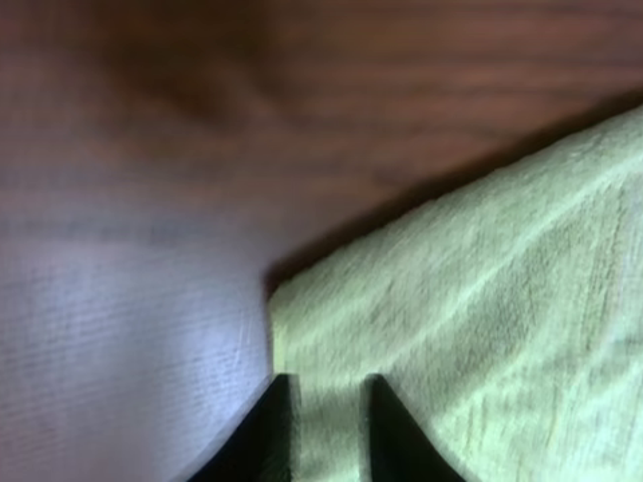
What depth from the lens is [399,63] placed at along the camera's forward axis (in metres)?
0.149

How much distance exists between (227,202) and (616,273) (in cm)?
20.6

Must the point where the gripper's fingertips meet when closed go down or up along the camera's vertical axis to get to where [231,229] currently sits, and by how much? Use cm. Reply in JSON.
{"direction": "up", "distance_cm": 3.8}

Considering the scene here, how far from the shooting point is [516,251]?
198 mm

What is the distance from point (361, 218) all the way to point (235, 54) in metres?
0.072

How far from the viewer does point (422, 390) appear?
209 millimetres

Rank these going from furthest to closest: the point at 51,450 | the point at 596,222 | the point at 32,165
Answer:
the point at 596,222
the point at 51,450
the point at 32,165

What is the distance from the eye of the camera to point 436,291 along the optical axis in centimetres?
19.1

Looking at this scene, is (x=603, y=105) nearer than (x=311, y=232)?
No

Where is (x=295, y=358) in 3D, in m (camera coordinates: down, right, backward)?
(0.048, -0.011, -0.177)

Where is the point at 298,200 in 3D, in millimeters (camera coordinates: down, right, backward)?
(-15, -8, -155)

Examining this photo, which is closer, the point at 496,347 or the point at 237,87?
the point at 237,87

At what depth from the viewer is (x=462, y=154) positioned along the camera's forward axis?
17.1 cm

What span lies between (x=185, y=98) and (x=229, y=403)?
119mm

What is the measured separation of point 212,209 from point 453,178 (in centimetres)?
9.4

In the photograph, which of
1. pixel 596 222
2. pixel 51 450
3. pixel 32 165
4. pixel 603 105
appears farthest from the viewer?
pixel 596 222

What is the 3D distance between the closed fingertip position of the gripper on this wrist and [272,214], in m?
0.075

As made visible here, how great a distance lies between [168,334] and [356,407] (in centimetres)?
9.3

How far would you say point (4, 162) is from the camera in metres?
0.123

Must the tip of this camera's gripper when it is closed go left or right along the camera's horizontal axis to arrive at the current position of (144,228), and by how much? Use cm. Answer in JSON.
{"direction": "left", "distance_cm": 5.8}

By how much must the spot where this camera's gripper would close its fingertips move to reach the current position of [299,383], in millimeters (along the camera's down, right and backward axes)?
(26, -9, -87)

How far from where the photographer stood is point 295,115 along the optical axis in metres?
0.144

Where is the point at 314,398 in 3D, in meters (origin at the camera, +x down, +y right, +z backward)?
(0.068, -0.003, -0.188)

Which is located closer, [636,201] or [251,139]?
[251,139]

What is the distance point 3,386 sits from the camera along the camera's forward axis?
145mm

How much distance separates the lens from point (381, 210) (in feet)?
0.551

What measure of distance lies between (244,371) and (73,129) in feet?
0.347
